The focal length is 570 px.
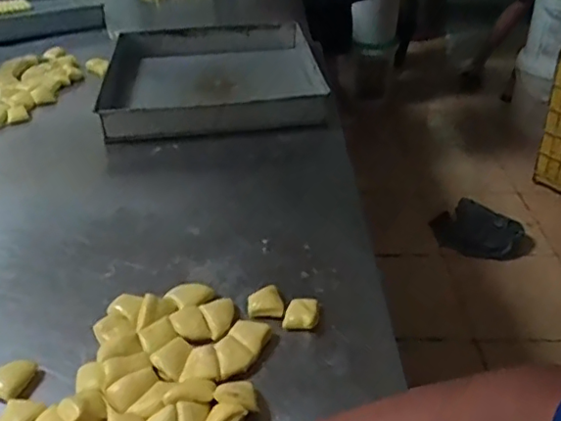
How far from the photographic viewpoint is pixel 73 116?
1.072 metres

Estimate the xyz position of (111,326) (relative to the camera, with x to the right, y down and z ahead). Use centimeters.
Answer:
(-18.2, 12.5, 61.0)

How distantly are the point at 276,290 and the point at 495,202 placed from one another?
1791 millimetres

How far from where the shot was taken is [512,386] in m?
0.309

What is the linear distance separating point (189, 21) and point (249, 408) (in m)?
1.627

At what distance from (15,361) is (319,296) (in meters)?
0.333

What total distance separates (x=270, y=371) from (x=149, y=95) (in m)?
0.817

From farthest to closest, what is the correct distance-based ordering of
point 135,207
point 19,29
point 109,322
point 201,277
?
point 19,29 > point 135,207 > point 201,277 > point 109,322

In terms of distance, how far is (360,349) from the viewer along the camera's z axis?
0.615 metres

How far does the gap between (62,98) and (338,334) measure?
78.6cm

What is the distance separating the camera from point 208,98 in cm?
115.5

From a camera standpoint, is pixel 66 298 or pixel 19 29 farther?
pixel 19 29

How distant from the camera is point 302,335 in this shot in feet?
2.042

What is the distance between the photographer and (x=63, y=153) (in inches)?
38.17

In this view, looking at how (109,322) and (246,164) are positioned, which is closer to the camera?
(109,322)

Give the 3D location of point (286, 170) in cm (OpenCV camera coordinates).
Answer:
(0.9, -6.2, 89.2)

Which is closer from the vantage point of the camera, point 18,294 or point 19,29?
point 18,294

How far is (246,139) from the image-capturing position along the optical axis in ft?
3.139

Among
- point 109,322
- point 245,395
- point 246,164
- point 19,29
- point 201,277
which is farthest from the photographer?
point 19,29

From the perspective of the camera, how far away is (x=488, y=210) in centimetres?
227.3

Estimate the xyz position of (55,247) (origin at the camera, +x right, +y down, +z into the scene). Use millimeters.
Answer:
(-297, 48, 743)

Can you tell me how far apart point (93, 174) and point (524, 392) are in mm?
769

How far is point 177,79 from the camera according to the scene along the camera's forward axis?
1.235m
